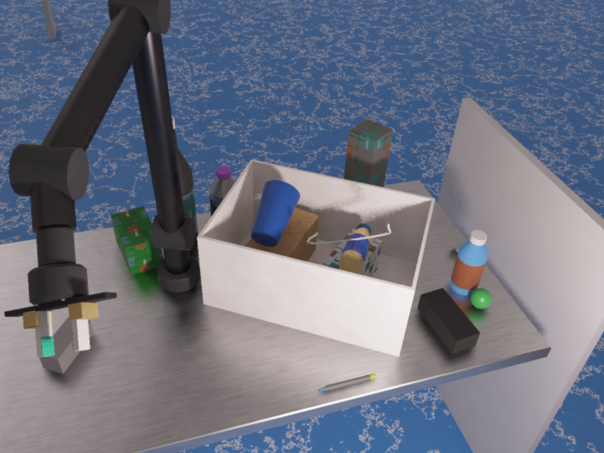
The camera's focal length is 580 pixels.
**does the camera sit more than 81 cm from the bottle seen at column 356, row 249
Reply YES or NO.**
YES

**Of the box seen at column 367, row 153 and the cup seen at column 274, row 212, which lies nearer to the camera?**
cup

**What distance separates the ball seen at column 481, row 298 from the camera? Measure in centimetres. Round it. Just the number.**
111

**What's the z-distance of the point at column 193, row 306 from the camera? Measure in centimetres. Round it. Just the number.**
111

